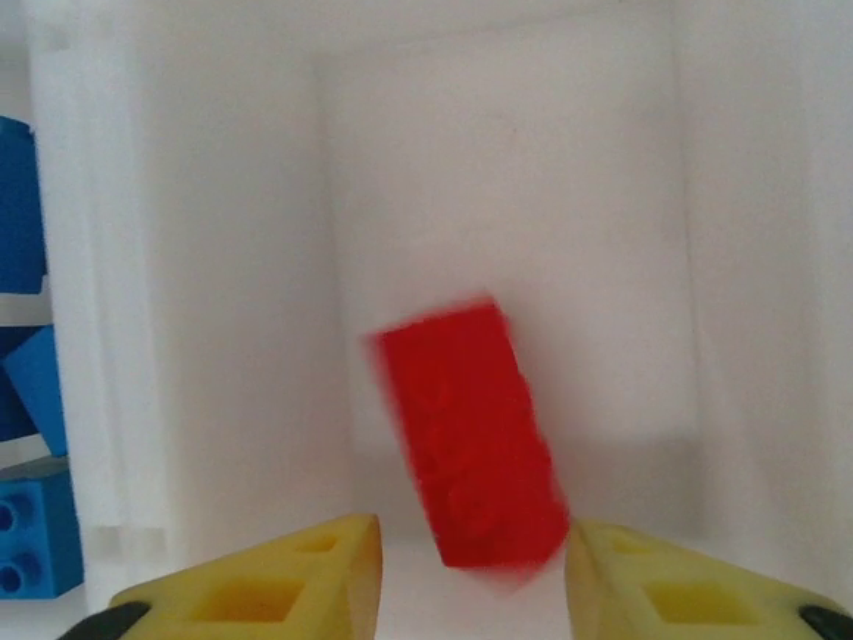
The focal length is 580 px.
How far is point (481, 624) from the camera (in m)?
0.169
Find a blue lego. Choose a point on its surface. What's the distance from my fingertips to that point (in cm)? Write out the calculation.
Where the fingertips would meet: pixel (476, 543), depth ~ 9.4 cm
Blue lego: pixel (40, 546), depth ~ 14.8 cm
Ahead = object depth - fingertip depth = 14.8 - 9.4 = 5.4 cm
Right of the fingertips ~ -11.2 cm
Down from the fingertips ~ 2.1 cm
Straight-line distance = sqrt(ahead**2 + right**2 + down**2) = sqrt(5.4**2 + (-11.2)**2 + 2.1**2) = 12.6 cm
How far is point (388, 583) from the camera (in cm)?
17.2
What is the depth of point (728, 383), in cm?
13.2
